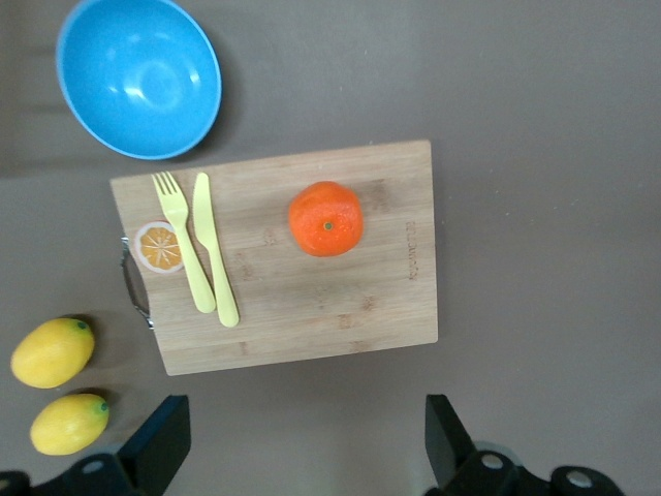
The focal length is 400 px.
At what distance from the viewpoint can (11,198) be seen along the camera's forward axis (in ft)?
1.365

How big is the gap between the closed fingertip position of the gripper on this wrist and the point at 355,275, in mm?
290

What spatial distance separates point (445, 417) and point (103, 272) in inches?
17.08

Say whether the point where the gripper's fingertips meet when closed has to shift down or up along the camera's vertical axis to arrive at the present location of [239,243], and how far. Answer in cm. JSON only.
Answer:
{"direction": "up", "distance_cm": 7.2}

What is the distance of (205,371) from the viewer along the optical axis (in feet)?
1.567

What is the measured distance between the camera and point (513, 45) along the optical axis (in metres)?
0.396

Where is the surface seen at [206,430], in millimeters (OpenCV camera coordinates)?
(-167, 232, 520)

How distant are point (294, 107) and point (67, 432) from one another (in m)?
0.432

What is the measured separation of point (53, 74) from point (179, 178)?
0.492 feet

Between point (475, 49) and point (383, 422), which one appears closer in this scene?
point (475, 49)

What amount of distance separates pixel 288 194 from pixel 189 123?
116mm

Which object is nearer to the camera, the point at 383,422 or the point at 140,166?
the point at 140,166

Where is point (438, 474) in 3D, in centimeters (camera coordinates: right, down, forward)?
(3.5, 7.4, 13.3)

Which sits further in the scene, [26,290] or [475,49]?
[26,290]

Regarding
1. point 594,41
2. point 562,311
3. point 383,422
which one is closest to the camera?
point 594,41

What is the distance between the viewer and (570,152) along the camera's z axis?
1.418 ft

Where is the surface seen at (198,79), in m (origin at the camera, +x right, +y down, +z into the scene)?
(-0.126, -0.162, 0.372)

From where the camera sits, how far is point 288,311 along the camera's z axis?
18.12 inches

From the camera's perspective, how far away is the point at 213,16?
1.228 ft

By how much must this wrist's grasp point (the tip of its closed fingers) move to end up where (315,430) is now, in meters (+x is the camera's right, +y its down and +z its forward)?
(-0.014, 0.174, 0.365)

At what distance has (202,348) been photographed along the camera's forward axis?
468 mm

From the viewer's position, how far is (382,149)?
408 mm

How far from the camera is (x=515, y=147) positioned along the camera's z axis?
0.427 meters

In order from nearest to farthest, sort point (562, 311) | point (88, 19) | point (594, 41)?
point (88, 19) → point (594, 41) → point (562, 311)

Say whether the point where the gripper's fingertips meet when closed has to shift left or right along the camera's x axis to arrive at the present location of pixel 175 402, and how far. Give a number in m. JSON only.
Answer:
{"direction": "left", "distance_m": 0.046}

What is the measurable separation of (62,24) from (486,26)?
0.403 m

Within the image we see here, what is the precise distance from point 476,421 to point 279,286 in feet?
1.082
